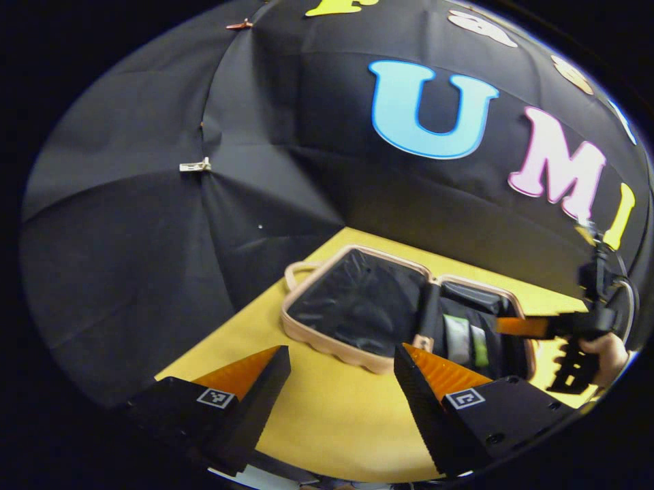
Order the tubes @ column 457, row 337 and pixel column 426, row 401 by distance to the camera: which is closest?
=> Pixel column 426, row 401
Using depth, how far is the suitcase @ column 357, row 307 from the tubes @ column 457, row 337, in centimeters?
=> Roughly 21.1 cm
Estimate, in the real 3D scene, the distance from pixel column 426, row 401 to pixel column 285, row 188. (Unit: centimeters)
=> Roughly 69.0 cm
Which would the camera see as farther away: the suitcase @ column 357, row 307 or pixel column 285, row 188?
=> Pixel column 285, row 188
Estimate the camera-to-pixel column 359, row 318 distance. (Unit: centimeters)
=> Roughly 35.8 cm
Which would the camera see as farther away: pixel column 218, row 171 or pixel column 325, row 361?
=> Pixel column 218, row 171
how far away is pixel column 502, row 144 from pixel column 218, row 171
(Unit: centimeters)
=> Roughly 77.7 cm
